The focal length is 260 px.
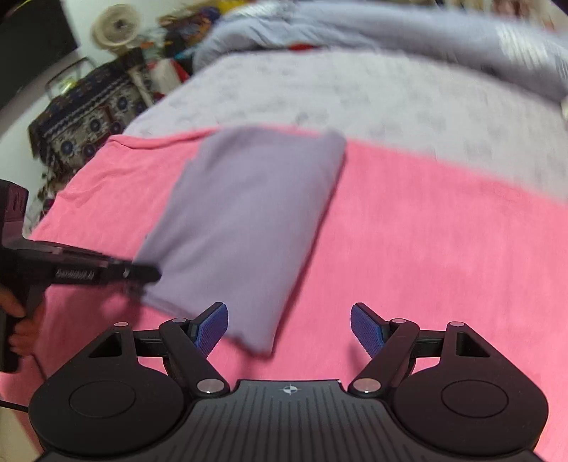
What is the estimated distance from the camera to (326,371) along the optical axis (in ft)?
0.614

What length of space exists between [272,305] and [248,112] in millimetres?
384

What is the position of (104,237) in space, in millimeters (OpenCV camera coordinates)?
(-262, -12, 307)

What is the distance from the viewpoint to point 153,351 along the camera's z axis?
0.081m

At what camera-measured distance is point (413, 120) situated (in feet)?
1.232

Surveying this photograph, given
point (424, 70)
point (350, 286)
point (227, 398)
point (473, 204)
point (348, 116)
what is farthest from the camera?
point (424, 70)

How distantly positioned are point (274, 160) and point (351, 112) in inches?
8.09

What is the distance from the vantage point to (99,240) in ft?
1.001

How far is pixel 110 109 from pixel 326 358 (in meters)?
1.534

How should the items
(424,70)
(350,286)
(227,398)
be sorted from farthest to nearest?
1. (424,70)
2. (350,286)
3. (227,398)

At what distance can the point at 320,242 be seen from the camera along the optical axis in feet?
0.852

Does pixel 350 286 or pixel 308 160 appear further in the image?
pixel 308 160

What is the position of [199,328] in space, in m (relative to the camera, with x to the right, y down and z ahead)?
(-0.036, 0.033, 0.098)

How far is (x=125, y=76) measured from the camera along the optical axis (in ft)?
3.352

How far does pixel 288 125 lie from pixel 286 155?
0.132 metres

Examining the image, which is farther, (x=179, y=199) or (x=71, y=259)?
(x=179, y=199)

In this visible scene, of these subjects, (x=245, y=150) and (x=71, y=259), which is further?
(x=245, y=150)

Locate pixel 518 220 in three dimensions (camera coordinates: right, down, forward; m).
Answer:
(0.286, -0.032, 0.242)

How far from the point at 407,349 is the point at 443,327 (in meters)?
0.158

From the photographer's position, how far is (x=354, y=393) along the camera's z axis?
0.056 metres

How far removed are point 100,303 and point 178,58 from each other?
1.673 metres

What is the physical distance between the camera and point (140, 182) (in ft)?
1.196

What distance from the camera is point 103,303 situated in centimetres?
24.5
